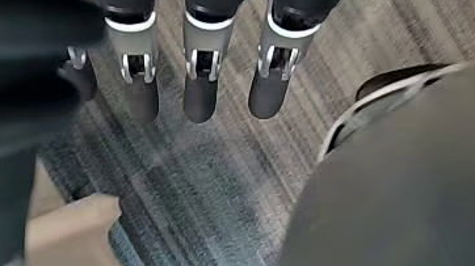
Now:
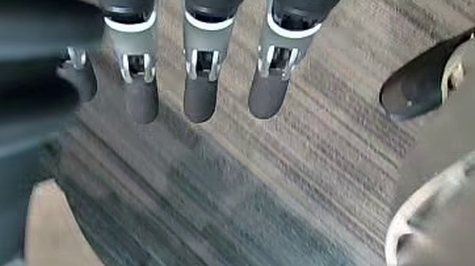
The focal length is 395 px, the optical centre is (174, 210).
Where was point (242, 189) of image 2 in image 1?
[201, 142]
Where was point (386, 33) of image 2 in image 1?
[383, 32]
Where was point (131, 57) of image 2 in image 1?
on the gripper
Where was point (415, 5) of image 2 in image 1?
[416, 15]
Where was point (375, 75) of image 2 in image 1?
[360, 70]
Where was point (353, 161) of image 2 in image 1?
[312, 146]
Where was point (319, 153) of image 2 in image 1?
[285, 129]
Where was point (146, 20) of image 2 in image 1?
on the gripper
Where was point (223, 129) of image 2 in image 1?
hidden
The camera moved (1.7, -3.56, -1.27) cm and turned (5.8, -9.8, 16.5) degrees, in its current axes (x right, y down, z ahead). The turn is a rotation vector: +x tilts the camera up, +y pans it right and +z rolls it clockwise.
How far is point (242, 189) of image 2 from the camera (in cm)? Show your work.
In image 1: (201, 142)
Lens distortion: small
Corrected for the turn = (201, 142) rotated by (-5.8, 9.8, -16.5) degrees = (253, 166)
Disparity in y = 166 − 189 = -23 px
Pixels from centre = 166 − 210 = -44 px
Depth = (focal length × move down − pixels from centre × move ahead) ÷ disparity = (395 × (-3.56) − (-44) × (-1.27)) ÷ (-23) = (-1406.2 − 55.88) ÷ (-23) = -1462.08 ÷ (-23) = 63.6 cm
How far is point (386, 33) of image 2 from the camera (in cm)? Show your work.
In image 1: (383, 32)
Lens distortion: small
Corrected for the turn = (383, 32) rotated by (-5.8, 9.8, -16.5) degrees = (405, 0)
Disparity in y = 0 − 33 = -33 px
Pixels from centre = 0 − 210 = -210 px
Depth = (focal length × move down − pixels from centre × move ahead) ÷ disparity = (395 × (-3.56) − (-210) × (-1.27)) ÷ (-33) = (-1406.2 − 266.7) ÷ (-33) = -1672.9 ÷ (-33) = 50.7 cm
